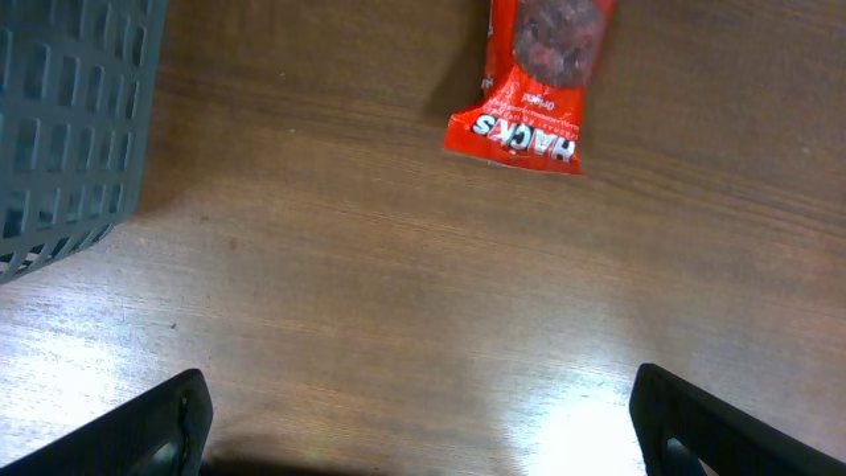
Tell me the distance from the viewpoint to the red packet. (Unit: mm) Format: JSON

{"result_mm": 343}

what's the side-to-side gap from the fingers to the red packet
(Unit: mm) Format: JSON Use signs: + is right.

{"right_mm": 73}

